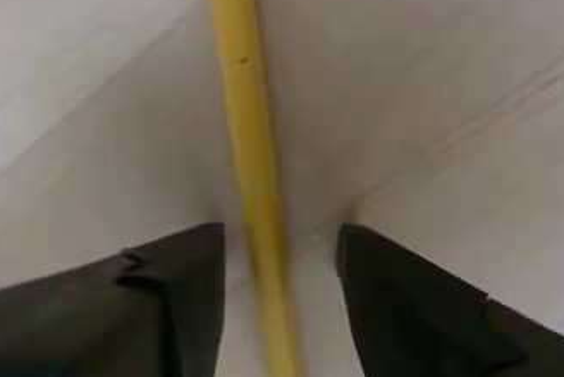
1. you're the gripper. is the thin yellow pencil located at (239, 61) less than 1 inch from your fingertips?
no
